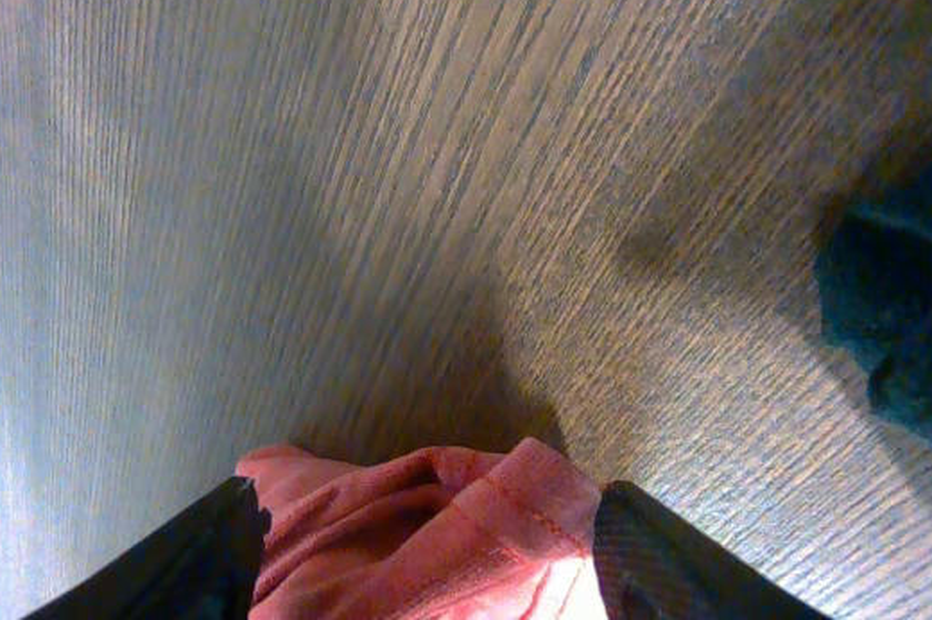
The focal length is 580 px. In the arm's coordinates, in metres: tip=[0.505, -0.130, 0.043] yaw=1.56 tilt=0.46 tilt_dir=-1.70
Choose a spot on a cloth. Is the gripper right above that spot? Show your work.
Cloth: pixel (441, 533)
Where the gripper would land: (438, 491)
Offset right in the image ≈ 0.003 m
Offset up in the image ≈ -0.003 m
Image right, in the arm's axes = (cos(yaw), sin(yaw)) = (cos(1.56), sin(1.56)) = (0.011, 1.000)
Image up, in the arm's axes = (-sin(yaw), cos(yaw)) = (-1.000, 0.011)
Move = offset right × image right + offset up × image up = 0.003 × (0.011, 1.000) + (-0.003) × (-1.000, 0.011) = (0.003, 0.003) m
New position = tip + move = (0.505, -0.130) + (0.003, 0.003) = (0.508, -0.127) m
Distance to move = √(0.003² + 0.003²) = 0.004 m
Lined up (within 0.02 m)? 0.004 < 0.02, so yes
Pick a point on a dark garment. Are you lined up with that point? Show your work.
Dark garment: pixel (911, 258)
Where the gripper would land: (438, 491)
Offset right in the image ≈ 0.062 m
Offset up in the image ≈ 0.042 m
Image right, in the arm's axes = (cos(yaw), sin(yaw)) = (cos(1.56), sin(1.56)) = (0.011, 1.000)
Image up, in the arm's axes = (-sin(yaw), cos(yaw)) = (-1.000, 0.011)
Move = offset right × image right + offset up × image up = 0.062 × (0.011, 1.000) + 0.042 × (-1.000, 0.011) = (-0.041, 0.062) m
New position = tip + move = (0.505, -0.130) + (-0.041, 0.062) = (0.464, -0.068) m
Distance to move = √((-0.041)² + 0.062²) = 0.074 m
Lined up (within 0.02 m)? 0.074 ≥ 0.02, so no
